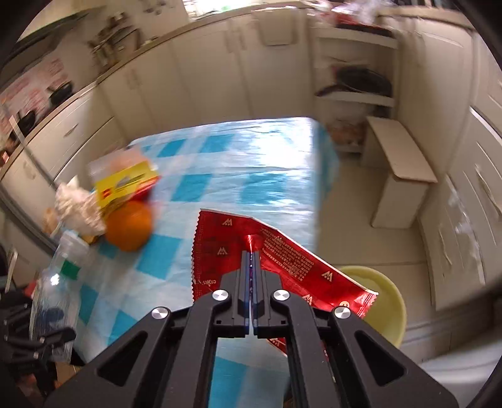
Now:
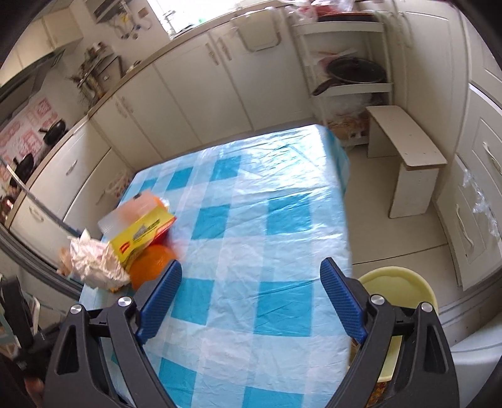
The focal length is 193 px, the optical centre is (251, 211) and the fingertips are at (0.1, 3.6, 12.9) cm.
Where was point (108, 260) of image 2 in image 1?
[89, 208]
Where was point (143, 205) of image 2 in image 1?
[132, 157]
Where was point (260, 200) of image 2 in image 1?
[241, 173]
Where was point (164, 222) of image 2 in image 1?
[147, 178]
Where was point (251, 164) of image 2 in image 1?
[239, 143]
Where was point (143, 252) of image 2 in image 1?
[123, 204]
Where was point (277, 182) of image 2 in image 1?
[260, 160]
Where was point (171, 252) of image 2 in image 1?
[148, 210]
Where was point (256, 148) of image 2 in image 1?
[248, 130]
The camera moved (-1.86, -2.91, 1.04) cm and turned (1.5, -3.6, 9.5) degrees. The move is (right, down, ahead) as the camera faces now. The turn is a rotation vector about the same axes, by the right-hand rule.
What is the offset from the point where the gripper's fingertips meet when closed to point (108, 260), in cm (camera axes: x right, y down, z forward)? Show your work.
Match in image 1: (89, 208)
Lens distortion: too large to triangulate
Depth ≈ 17.3 cm
Right of the camera ≈ -16.6 cm
Down from the camera ≈ 5.8 cm
From the fingertips = (right, down, depth) - fingertips = (-16.6, 5.8, 17.3) - (0.1, 3.6, 12.9) = (-16.7, 2.2, 4.4) cm
Would the fingertips close on that exact spot? no
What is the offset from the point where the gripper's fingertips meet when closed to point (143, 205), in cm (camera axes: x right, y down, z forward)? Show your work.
Match in image 1: (132, 157)
Lens distortion: too large to triangulate
Depth ≈ 20.2 cm
Right of the camera ≈ -12.7 cm
Down from the camera ≈ -0.7 cm
From the fingertips = (right, down, depth) - fingertips = (-12.7, -0.7, 20.2) - (0.1, 3.6, 12.9) = (-12.8, -4.3, 7.3) cm
Would the fingertips close on that exact spot? no
